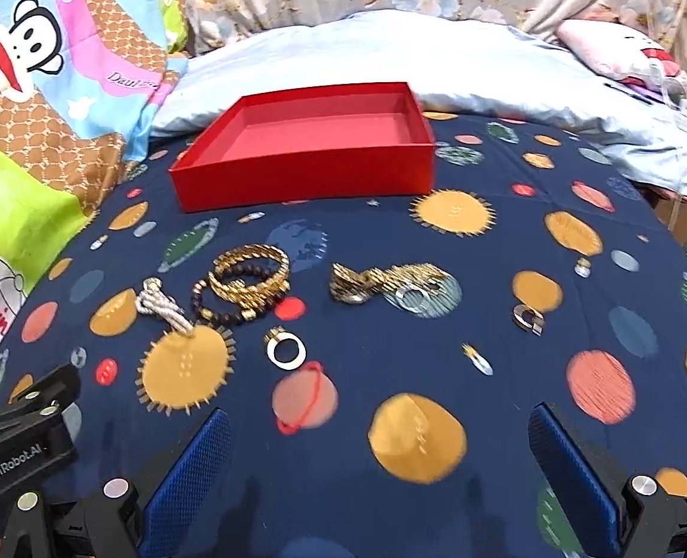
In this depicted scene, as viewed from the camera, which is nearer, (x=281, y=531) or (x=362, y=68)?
(x=281, y=531)

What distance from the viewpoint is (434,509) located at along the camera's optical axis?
140 mm

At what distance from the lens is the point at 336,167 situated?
0.305 metres

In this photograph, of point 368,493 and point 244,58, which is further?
point 244,58

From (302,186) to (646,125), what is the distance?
611 millimetres

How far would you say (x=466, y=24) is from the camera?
966 millimetres

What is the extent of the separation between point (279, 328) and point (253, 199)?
15.1 cm

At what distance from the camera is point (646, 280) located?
0.744ft

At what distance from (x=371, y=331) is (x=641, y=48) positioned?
117.6 cm

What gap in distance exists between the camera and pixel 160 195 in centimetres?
38.4

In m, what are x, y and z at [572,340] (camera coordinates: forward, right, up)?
(0.196, 0.142, -0.036)

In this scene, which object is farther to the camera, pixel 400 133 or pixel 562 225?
pixel 400 133

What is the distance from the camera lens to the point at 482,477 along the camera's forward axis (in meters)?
0.148

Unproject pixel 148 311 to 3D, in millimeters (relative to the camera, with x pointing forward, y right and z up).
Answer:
(244, -143, -21)

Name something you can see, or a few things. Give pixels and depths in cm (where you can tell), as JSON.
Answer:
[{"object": "pale blue quilt", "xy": [438, 56], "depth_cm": 68.6}, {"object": "small ring", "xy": [528, 319]}, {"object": "dark bead bracelet", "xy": [251, 273]}, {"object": "pearl bracelet", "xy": [162, 304]}, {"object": "empty red tray", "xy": [313, 178], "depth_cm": 31.2}]

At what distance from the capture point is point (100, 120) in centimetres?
45.0

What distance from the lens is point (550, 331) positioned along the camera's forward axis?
0.203m

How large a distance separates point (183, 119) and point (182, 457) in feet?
1.807
